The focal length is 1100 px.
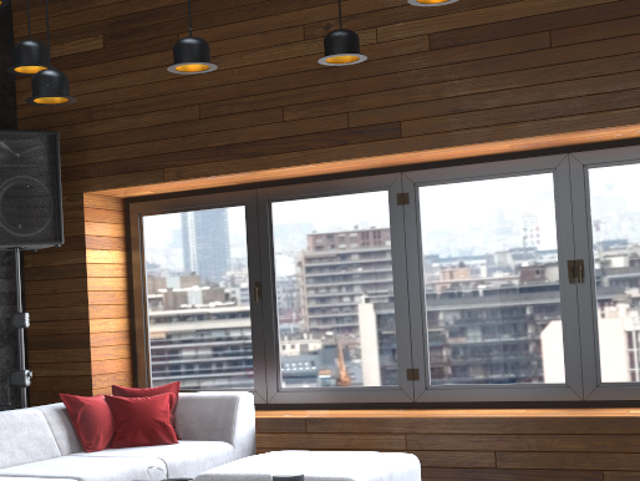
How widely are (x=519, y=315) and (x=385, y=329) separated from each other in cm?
80

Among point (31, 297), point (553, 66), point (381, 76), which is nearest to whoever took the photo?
point (553, 66)

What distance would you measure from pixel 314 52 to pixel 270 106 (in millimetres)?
393

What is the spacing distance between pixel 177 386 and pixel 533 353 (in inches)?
79.8

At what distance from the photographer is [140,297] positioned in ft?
23.8

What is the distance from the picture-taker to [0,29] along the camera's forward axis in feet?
23.2

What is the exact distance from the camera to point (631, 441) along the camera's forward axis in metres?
5.51

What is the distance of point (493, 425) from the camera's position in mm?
5793

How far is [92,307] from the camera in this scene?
691 cm

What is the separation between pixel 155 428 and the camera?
598cm

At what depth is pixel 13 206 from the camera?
6392 millimetres

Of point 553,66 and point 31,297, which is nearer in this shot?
point 553,66

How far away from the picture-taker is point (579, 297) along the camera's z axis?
609 cm

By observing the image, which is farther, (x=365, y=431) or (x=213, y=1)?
(x=213, y=1)

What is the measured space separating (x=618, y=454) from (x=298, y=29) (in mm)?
2879

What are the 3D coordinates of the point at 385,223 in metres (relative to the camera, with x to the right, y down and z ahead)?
(0.38, -0.10, 6.59)

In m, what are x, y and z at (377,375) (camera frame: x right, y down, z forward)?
(0.34, 0.80, 6.57)

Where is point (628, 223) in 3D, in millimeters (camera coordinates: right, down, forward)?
(1633, -86, 6028)

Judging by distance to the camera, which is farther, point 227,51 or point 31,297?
point 31,297

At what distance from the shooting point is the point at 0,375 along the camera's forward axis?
680 centimetres

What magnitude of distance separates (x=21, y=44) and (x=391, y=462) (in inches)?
95.8

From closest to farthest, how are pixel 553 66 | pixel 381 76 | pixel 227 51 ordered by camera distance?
1. pixel 553 66
2. pixel 381 76
3. pixel 227 51

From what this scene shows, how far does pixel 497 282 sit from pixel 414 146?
0.93m
